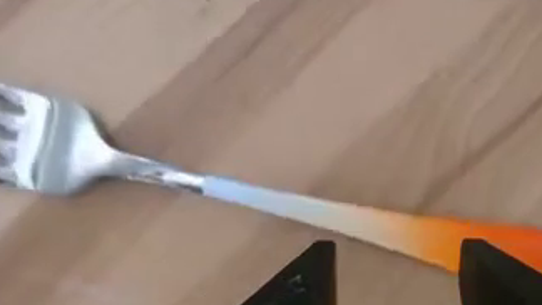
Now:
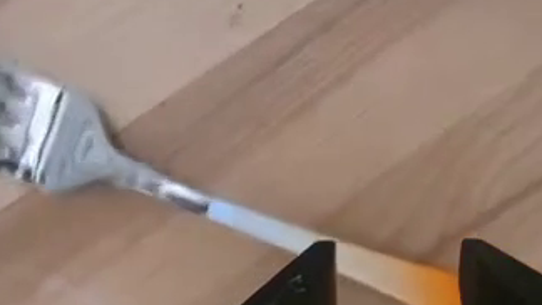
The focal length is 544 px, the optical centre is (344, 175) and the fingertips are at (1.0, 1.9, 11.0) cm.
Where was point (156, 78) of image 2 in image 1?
[141, 76]
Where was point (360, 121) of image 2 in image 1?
[336, 87]
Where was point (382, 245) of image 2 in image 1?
[375, 200]
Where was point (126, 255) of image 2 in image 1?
[135, 245]
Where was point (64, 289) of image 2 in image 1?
[79, 287]
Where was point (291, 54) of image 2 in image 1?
[263, 36]
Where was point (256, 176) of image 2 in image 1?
[246, 152]
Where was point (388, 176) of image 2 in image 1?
[372, 134]
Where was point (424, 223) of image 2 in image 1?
[413, 173]
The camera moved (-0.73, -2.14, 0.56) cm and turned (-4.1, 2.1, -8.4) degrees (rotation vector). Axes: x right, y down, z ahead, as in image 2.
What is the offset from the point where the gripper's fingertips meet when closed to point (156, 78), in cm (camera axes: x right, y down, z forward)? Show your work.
Same point in image 1: (141, 76)
Lens distortion: small
Corrected for the turn = (141, 76) rotated by (4.1, -2.1, 8.4) degrees = (134, 2)
Parallax in y = 2 − 78 = -76 px
Pixels from centre = 2 − 175 = -173 px
Depth = (focal length × move down − pixels from centre × move ahead) / parallax = (544 × (-2.14) − (-173) × 0.56) / (-76) = (-1164.16 − (-96.88)) / (-76) = -1067.28 / (-76) = 14.0 cm
Right of the camera = (x − centre x) × depth / focal length = (156 − 344) × 14.0 / 544 = -4.8 cm
Down from the camera = (y − centre y) × depth / focal length = (78 − 175) × 14.0 / 544 = -2.5 cm
From the fingertips = (right, down, depth) − fingertips = (-4.8, -2.5, 14.0) − (1.0, 1.9, 11.0) = (-5.8, -4.4, 3.0) cm
If I closed now, would that point be between the fingertips? no
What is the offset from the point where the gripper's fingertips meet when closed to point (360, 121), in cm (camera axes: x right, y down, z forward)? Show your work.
Same point in image 1: (336, 87)
Lens distortion: small
Corrected for the turn = (336, 87) rotated by (4.1, -2.1, 8.4) degrees = (332, 45)
Parallax in y = 45 − 121 = -76 px
Pixels from centre = 45 − 175 = -130 px
Depth = (focal length × move down − pixels from centre × move ahead) / parallax = (544 × (-2.14) − (-130) × 0.56) / (-76) = (-1164.16 − (-72.8)) / (-76) = -1091.36 / (-76) = 14.4 cm
Right of the camera = (x − centre x) × depth / focal length = (360 − 344) × 14.4 / 544 = 0.4 cm
Down from the camera = (y − centre y) × depth / focal length = (121 − 175) × 14.4 / 544 = -1.4 cm
From the fingertips = (right, down, depth) − fingertips = (0.4, -1.4, 14.4) − (1.0, 1.9, 11.0) = (-0.6, -3.3, 3.4) cm
If I closed now, would that point be between the fingertips? no
